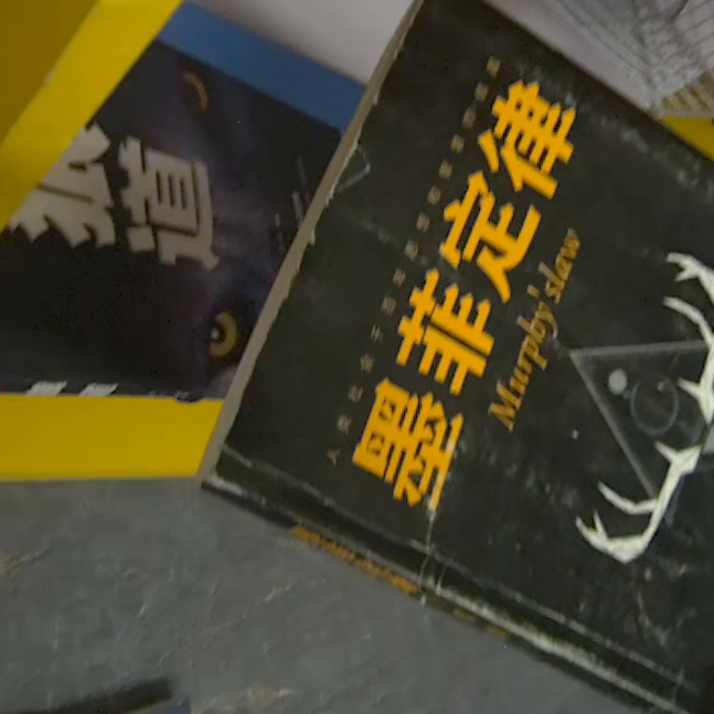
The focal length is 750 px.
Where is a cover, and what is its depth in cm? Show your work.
Position in the image: (561, 341)
Edges: (487, 623), (713, 162)
Size in the image = √((713 − 487)² + (623 − 162)²) = 513 px
True size ≈ 14.7 cm
Depth = focal length × true size / size in the image = 750 × 14.7 / 513 = 21.5 cm
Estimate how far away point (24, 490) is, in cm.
37.8
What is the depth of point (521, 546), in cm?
20.6
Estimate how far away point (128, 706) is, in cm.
37.1
